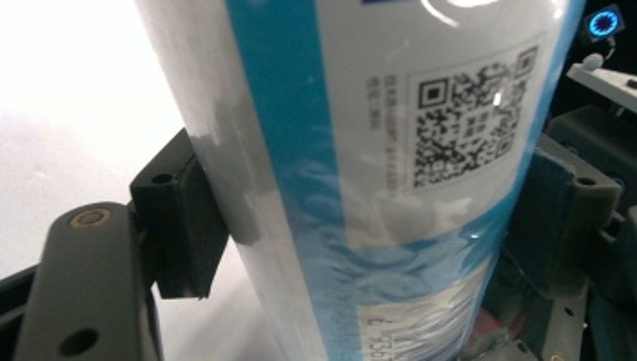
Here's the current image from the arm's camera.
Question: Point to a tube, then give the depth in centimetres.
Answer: (387, 169), 6.0 centimeters

